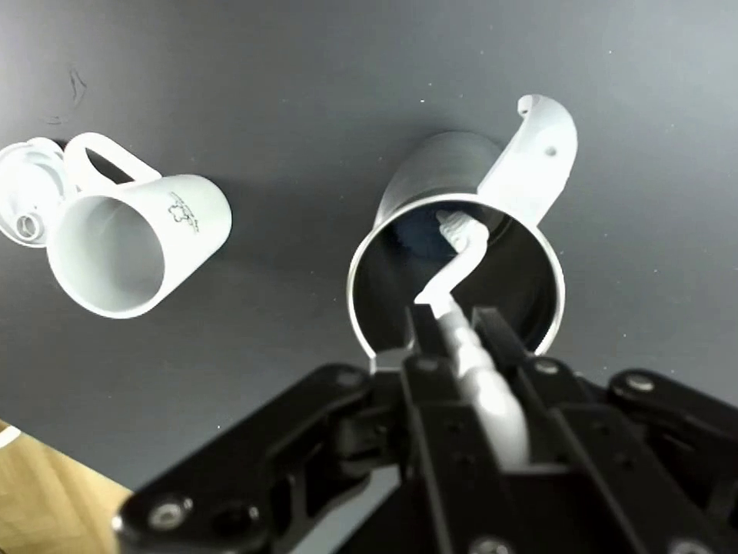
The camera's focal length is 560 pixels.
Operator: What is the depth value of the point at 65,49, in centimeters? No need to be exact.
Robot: 45 centimeters.
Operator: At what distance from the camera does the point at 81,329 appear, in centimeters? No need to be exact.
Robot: 53 centimeters.
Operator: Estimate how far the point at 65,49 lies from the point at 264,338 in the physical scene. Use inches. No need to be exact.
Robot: 11 inches.
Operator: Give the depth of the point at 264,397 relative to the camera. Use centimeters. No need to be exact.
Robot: 53 centimeters.
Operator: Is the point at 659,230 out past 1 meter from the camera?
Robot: No.
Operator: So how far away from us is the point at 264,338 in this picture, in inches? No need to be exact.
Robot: 20 inches.
